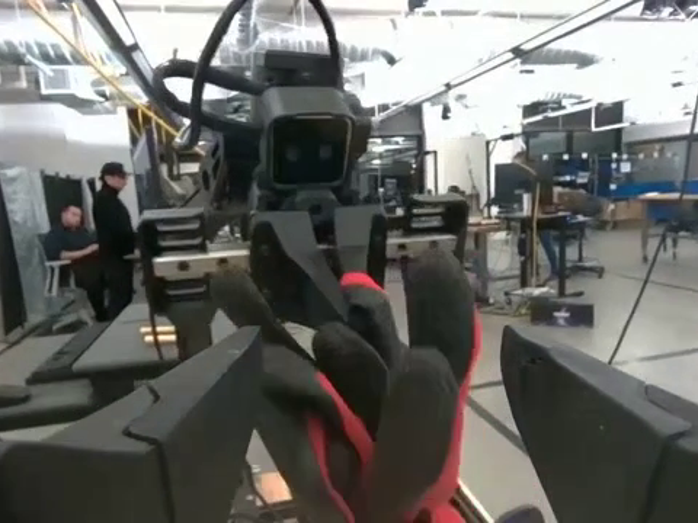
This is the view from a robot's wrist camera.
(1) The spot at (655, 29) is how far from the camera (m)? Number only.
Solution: 4.96
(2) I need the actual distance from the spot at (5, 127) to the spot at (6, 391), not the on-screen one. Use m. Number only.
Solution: 5.35
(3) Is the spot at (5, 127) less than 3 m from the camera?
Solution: no
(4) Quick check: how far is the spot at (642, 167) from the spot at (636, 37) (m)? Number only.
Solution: 1.48
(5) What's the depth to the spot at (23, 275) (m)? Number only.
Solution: 4.50
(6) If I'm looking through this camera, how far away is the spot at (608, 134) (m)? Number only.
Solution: 5.61
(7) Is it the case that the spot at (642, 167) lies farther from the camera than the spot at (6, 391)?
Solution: yes
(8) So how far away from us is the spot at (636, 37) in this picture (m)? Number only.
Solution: 5.00
